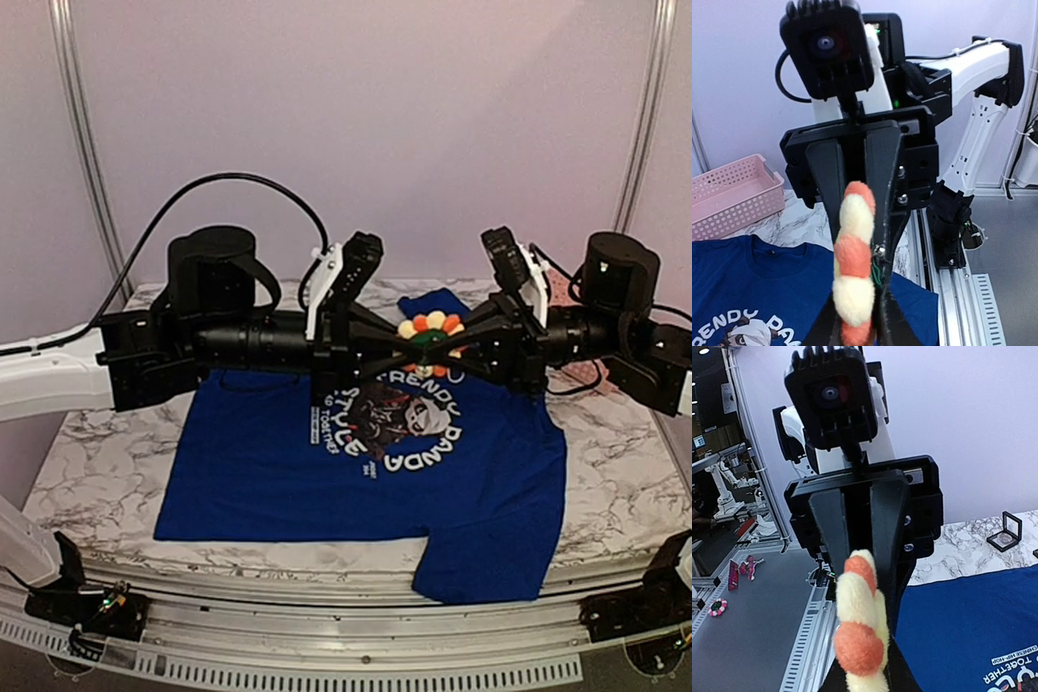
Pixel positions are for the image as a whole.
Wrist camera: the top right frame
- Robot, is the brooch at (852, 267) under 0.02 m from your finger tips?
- No.
